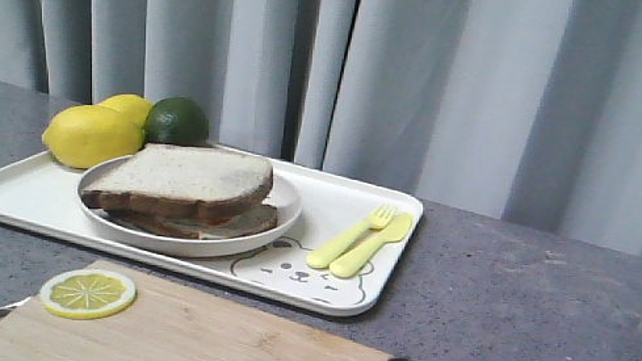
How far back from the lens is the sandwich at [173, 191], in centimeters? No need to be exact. Somewhere near 53 cm.
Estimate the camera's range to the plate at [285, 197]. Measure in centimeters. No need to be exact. 65 cm or so.
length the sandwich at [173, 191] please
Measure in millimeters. Roughly 145 mm.
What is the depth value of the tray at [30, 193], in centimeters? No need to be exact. Roughly 59 cm from the viewpoint.
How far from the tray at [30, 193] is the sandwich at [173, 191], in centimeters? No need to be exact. Looks like 15 cm.
